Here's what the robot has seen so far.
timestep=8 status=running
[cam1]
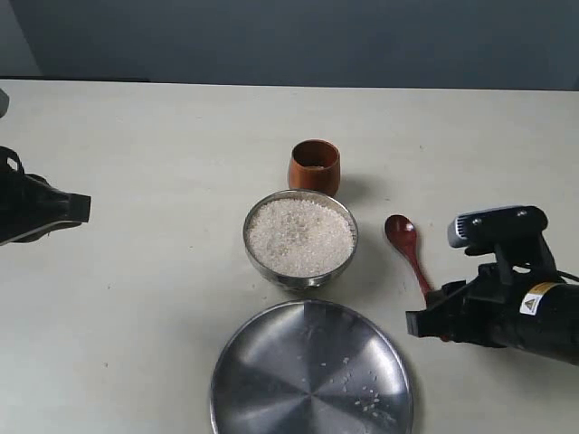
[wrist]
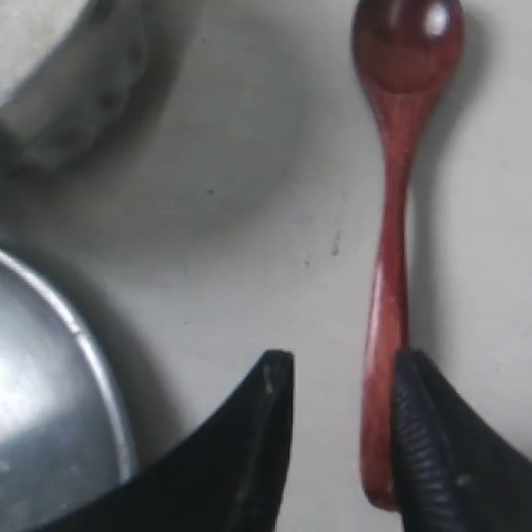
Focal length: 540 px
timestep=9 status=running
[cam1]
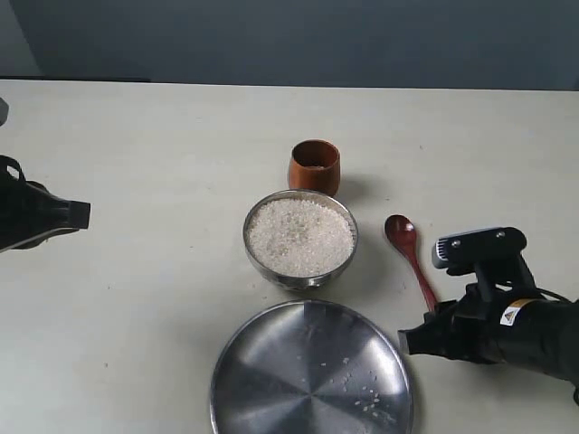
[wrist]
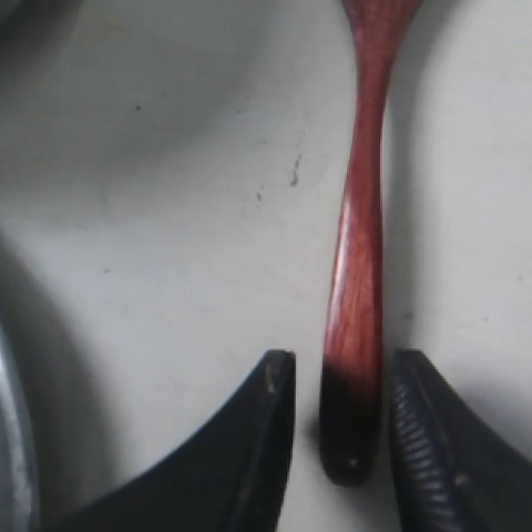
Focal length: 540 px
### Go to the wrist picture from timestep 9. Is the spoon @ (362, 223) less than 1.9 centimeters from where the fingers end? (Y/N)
N

